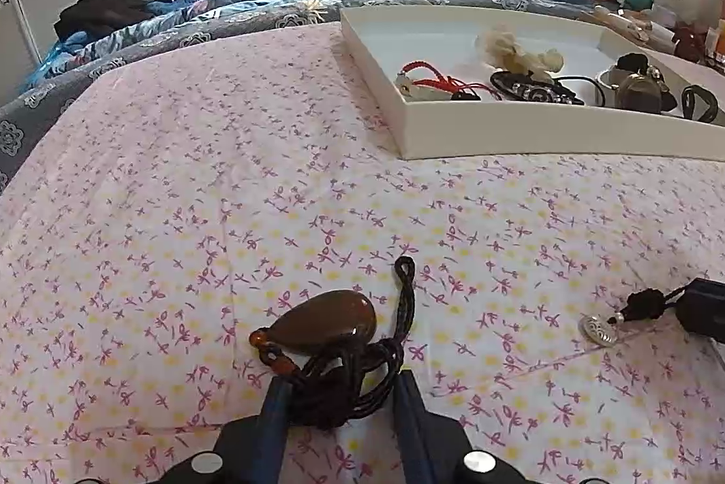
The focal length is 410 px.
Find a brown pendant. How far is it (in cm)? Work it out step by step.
Location: (342, 314)
Opposite edges: (251, 335), (375, 313)
Apparent span = sqrt((375 - 251)**2 + (335 - 313)**2) = 126 px
True span ~ 4.5 cm
Depth = focal length * true span / apparent span = 410 * 4.5 / 126 = 14.6 cm
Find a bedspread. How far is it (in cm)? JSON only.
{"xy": [183, 205], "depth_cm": 19.9}
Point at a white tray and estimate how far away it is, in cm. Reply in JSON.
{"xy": [386, 37], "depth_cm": 34.5}
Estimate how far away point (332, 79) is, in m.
0.28
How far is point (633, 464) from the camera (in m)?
0.10
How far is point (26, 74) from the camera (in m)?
1.95
